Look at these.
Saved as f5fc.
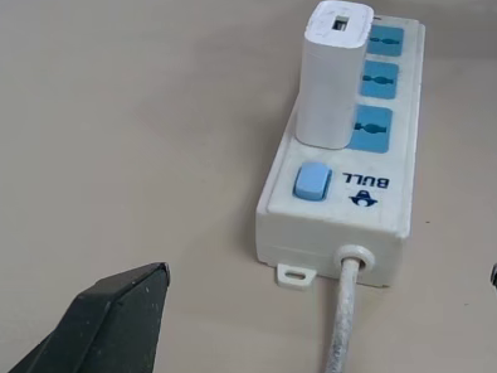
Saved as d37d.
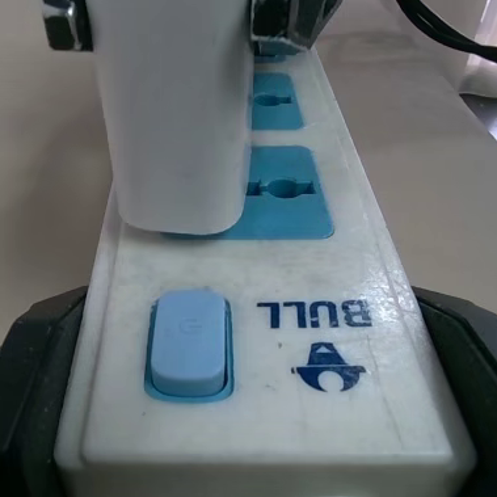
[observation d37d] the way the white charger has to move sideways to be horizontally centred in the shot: right.
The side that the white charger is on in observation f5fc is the right.
